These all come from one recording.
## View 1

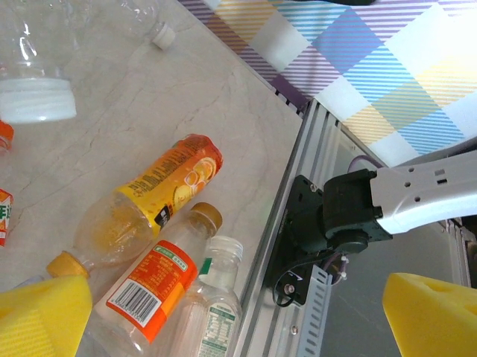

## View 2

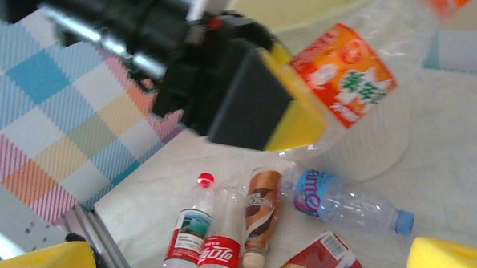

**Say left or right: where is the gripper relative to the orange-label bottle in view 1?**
right

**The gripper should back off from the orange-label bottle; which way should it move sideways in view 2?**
left

